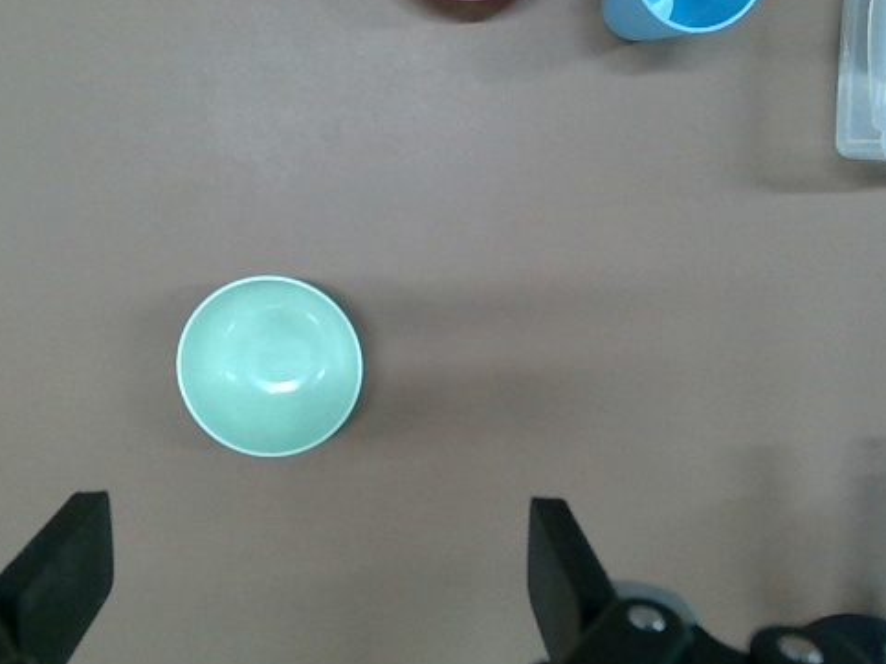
What is the fingertip distance to the green bowl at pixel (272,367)? Round it.
Answer: 41 cm
